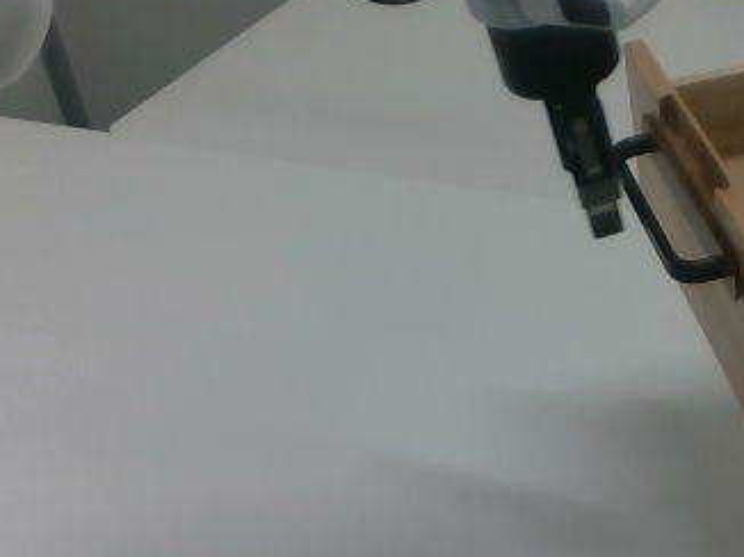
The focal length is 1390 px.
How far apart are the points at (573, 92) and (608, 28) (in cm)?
4.2
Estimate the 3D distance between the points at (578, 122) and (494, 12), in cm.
8.8
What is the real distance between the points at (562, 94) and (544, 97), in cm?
1.1
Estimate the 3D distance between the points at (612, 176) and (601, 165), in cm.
1.2
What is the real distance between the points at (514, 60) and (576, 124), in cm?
5.4
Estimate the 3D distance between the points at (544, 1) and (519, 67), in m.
0.059
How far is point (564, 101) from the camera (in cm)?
81.4
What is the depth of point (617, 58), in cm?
82.3
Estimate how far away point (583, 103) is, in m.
0.817
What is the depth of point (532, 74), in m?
0.805
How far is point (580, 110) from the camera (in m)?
0.819
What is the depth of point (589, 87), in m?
0.813
